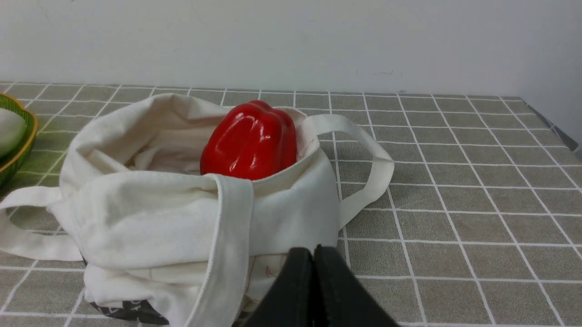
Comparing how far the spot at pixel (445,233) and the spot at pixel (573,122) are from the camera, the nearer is the spot at pixel (445,233).
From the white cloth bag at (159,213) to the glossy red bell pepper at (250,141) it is 103 millimeters.
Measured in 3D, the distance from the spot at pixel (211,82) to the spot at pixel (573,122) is 538 millimeters.
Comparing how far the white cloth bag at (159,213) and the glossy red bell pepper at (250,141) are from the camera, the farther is the glossy red bell pepper.
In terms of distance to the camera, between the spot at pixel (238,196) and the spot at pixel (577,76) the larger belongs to the spot at pixel (577,76).
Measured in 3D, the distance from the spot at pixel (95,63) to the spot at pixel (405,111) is 419 millimeters.
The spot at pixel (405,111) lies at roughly 550 millimeters from the camera.
